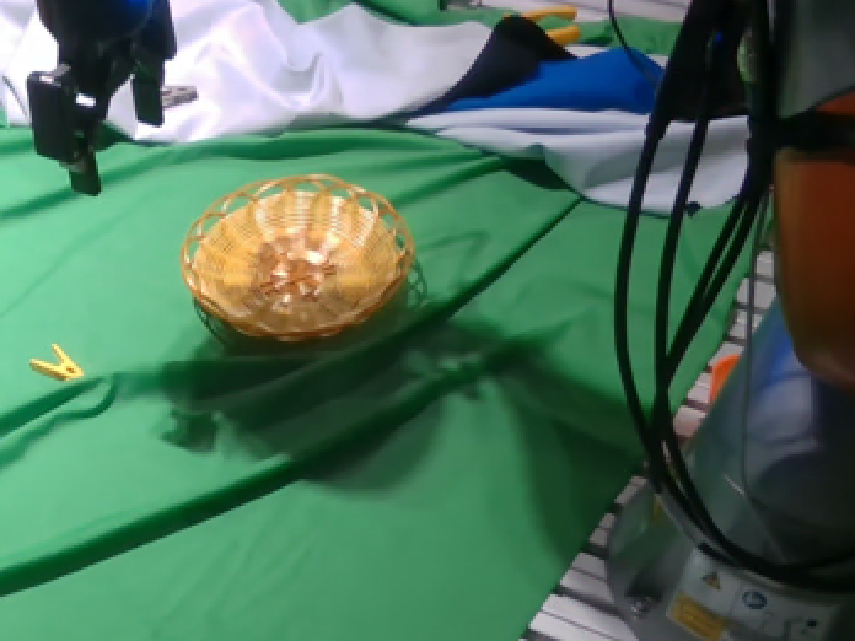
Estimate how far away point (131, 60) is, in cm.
78.9
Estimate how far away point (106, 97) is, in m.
0.76
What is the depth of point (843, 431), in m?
0.55
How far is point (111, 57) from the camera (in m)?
0.75
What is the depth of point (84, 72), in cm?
74.2
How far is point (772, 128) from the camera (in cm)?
51.1
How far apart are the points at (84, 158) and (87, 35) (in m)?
0.09
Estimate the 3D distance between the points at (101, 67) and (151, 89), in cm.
8.6
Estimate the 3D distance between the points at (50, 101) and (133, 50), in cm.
7.9
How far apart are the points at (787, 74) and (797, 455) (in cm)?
25.3
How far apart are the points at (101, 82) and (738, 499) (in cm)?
48.5
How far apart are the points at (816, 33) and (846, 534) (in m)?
0.31
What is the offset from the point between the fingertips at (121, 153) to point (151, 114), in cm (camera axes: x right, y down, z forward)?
2.0, -3.4, 1.8
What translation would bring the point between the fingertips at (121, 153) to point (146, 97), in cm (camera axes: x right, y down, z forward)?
1.7, -4.4, 0.8
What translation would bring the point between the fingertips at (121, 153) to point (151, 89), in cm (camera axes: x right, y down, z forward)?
2.2, -4.8, 0.1
